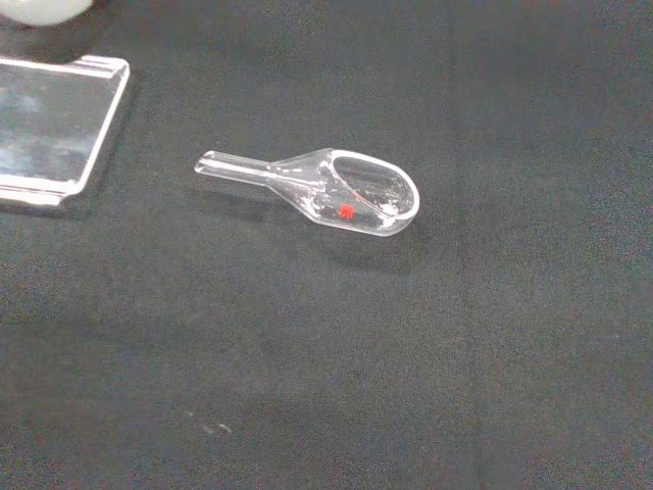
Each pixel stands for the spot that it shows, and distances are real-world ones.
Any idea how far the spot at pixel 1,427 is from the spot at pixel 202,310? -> About 85 mm
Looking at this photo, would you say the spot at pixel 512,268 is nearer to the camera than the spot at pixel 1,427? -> Nope
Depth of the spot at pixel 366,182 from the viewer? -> About 314 mm
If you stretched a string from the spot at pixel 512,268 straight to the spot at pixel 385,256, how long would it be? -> About 62 mm
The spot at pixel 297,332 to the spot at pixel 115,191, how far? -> About 114 mm
